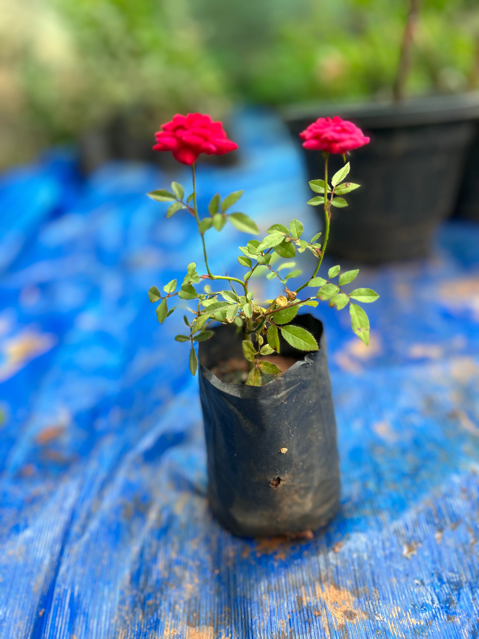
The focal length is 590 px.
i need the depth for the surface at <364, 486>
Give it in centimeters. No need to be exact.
57 centimetres
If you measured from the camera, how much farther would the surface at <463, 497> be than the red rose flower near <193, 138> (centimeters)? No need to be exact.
15 centimetres
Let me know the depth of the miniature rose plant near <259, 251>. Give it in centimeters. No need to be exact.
45 centimetres
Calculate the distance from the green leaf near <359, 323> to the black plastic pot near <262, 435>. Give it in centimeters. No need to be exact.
12 centimetres
